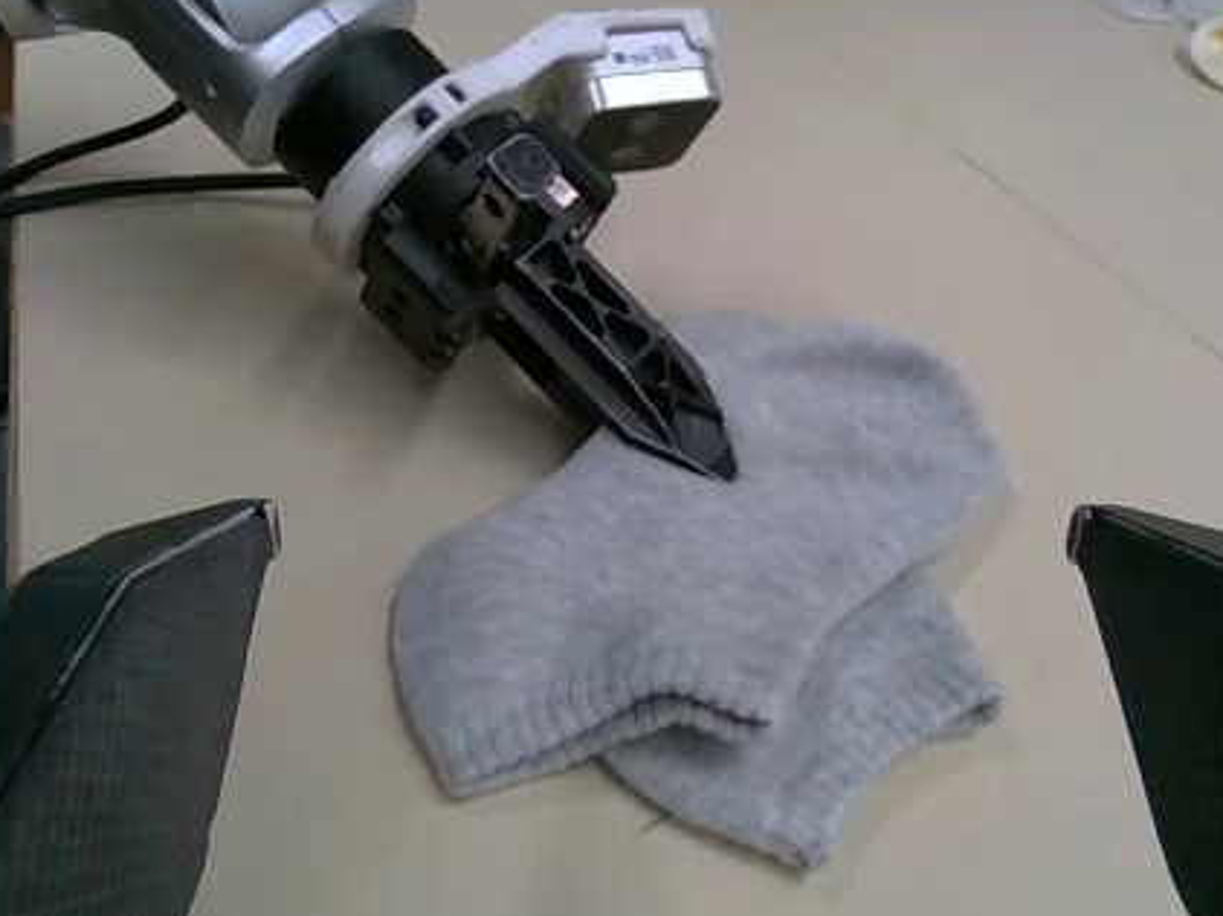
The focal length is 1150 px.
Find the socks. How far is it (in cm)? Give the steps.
Pixel: (670, 598)
Edge pixels: (580, 449), (878, 777)
Apparent span = √((878 - 580)² + (777 - 449)²) = 443 px
Real span ≈ 9.8 cm
Distance from the camera = focal length · real span / apparent span = 1150 · 9.8 / 443 = 25.4 cm
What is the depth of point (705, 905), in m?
0.204
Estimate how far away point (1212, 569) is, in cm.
8.3
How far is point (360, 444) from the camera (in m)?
0.291
